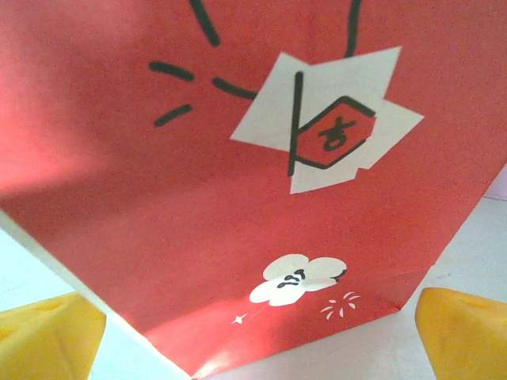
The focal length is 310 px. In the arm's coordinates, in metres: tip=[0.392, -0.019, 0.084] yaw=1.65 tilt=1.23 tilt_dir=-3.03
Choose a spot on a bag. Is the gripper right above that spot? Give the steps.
Bag: pixel (238, 198)
Where the gripper would land: (259, 305)
Gap right in the picture ~ 0.000 m
Gap up in the picture ~ 0.003 m
Picture right, in the arm's axes = (cos(yaw), sin(yaw)) = (cos(1.65), sin(1.65)) = (-0.079, 0.997)
Picture up, in the arm's axes = (-sin(yaw), cos(yaw)) = (-0.997, -0.079)
Move = gap right * picture right + gap up * picture up = 0.000 * (-0.079, 0.997) + 0.003 * (-0.997, -0.079) = (-0.003, 0.000) m
Goal = tip + move = (0.392, -0.019) + (-0.003, 0.000) = (0.389, -0.019) m
Distance to move = sqrt((-0.003)**2 + 0.000**2) = 0.003 m
Lined up (within 0.02 m)? 0.003 < 0.02, so yes
